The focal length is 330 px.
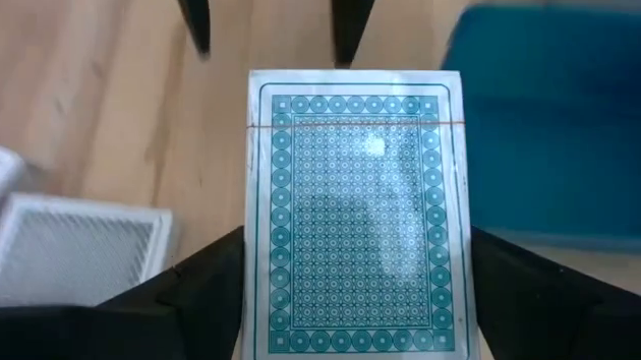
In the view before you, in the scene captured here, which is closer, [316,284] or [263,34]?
[316,284]

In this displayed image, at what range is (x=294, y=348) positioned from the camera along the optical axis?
8.9cm

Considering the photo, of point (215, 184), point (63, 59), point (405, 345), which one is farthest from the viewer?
point (63, 59)

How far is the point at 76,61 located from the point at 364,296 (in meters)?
0.25

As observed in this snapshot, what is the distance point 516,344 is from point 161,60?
25.1 centimetres

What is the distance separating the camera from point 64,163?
20.2 cm

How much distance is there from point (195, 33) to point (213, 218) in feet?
0.33

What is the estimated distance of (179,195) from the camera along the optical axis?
197 mm

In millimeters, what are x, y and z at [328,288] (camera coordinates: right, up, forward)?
(2, -31, 93)

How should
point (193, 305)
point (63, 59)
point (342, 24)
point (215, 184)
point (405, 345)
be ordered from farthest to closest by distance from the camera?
point (63, 59) → point (215, 184) → point (342, 24) → point (405, 345) → point (193, 305)

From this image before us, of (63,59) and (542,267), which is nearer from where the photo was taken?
(542,267)

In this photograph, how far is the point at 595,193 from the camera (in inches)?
7.99

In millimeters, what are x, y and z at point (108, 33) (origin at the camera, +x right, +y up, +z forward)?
(-153, 106, 235)

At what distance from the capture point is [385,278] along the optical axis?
9.4 centimetres

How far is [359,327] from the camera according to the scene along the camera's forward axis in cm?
9.2

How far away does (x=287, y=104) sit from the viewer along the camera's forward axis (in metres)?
0.10

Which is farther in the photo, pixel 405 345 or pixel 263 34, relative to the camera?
pixel 263 34

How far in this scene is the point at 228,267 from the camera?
0.260 feet

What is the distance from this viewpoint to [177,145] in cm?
20.8

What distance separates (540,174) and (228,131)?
0.20m

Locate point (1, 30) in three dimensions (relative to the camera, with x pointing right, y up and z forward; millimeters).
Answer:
(-227, 107, 233)

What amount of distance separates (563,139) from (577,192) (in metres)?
0.04

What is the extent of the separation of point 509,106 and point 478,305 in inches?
7.12
